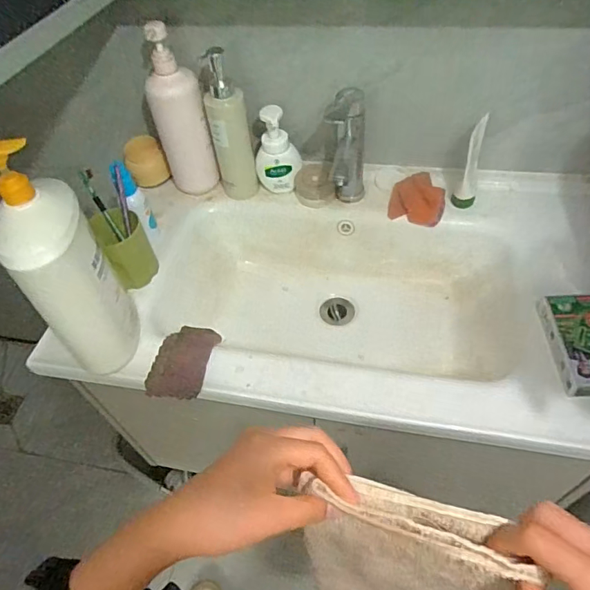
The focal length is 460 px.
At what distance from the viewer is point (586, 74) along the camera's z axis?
660 millimetres

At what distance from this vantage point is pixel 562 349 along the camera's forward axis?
0.568 m

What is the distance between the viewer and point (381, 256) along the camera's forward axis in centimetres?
82.5

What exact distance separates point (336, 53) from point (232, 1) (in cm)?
17.1

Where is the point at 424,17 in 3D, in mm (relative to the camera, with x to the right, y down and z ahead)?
(181, -388, 647)

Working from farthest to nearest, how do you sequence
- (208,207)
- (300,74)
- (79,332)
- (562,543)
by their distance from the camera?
(208,207), (300,74), (79,332), (562,543)

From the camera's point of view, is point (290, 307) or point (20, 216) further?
point (290, 307)

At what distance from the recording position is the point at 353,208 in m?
0.795

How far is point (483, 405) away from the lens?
0.565m

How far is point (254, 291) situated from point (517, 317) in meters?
0.441

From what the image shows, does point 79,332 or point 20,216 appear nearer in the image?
point 20,216

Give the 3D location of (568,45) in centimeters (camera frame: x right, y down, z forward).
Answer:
(37.6, -34.3, 63.6)

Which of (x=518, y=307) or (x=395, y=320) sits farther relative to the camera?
(x=395, y=320)

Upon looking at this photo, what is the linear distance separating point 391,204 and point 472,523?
0.570 meters

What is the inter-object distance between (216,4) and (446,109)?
1.268 feet

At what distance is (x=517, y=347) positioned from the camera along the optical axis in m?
0.625

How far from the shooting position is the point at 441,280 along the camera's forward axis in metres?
0.818

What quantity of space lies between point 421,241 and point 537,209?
0.191 metres

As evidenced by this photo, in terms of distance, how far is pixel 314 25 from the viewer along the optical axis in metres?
0.699

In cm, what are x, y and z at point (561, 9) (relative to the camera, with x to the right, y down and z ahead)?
(34.7, -37.2, 60.3)

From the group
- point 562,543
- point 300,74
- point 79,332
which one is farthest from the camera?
point 300,74

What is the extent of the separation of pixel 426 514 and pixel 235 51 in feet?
2.356

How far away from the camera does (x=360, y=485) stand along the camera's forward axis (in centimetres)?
30.8
